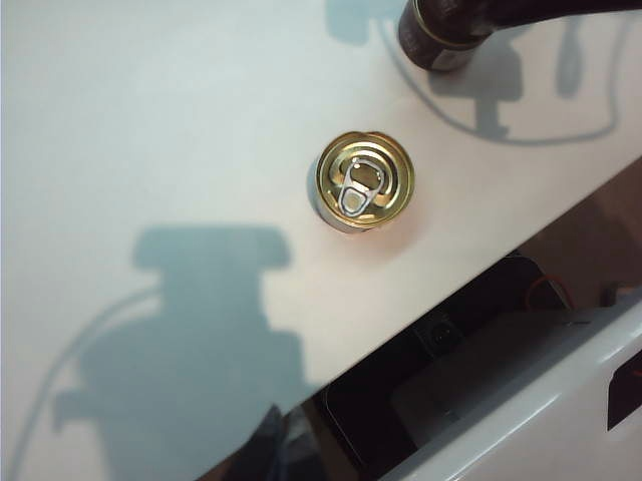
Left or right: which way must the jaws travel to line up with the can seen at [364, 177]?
right
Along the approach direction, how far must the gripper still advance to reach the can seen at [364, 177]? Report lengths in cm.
17.0cm
